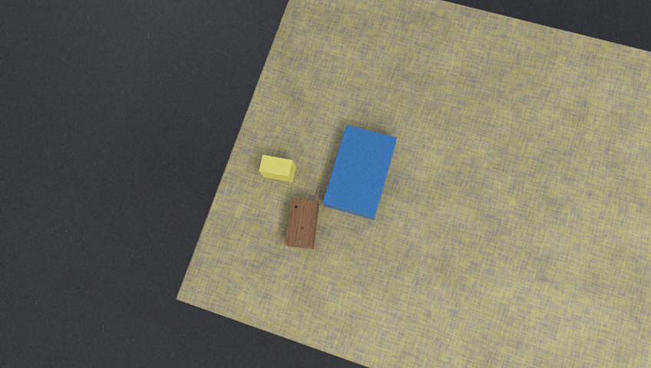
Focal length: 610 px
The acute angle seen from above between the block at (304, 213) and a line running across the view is 83 degrees.
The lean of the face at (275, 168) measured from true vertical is 90 degrees.
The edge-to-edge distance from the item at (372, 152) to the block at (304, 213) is 0.9 cm.
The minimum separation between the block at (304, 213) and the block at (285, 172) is 3.3 cm.
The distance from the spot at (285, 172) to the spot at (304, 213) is 7.3 cm.
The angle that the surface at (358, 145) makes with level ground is 0 degrees.
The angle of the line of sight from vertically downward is 14 degrees.
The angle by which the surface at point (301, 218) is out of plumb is 90 degrees.
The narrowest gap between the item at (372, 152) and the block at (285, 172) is 6.3 cm.
